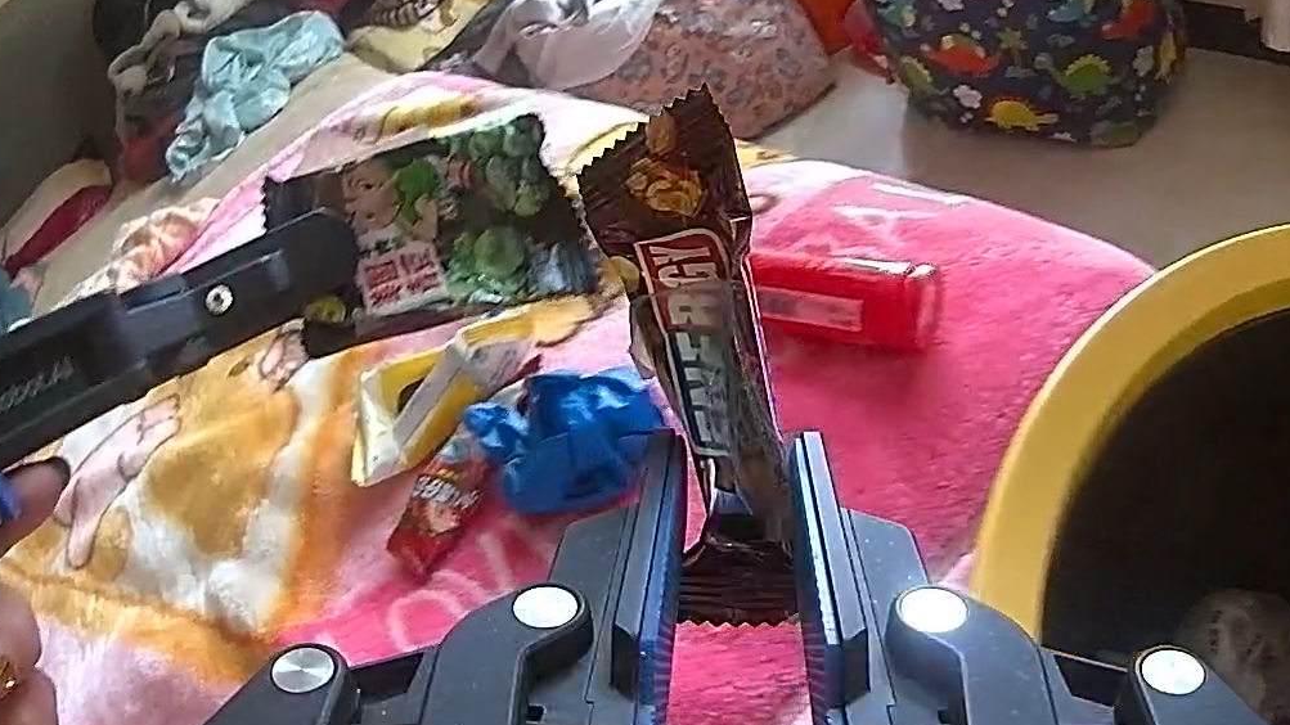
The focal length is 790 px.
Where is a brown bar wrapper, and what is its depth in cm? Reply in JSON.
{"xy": [666, 203], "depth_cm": 12.3}
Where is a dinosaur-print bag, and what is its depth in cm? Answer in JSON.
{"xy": [1046, 18], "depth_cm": 103.8}
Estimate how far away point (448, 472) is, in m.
0.30
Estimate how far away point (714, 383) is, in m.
0.12
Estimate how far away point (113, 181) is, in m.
1.49
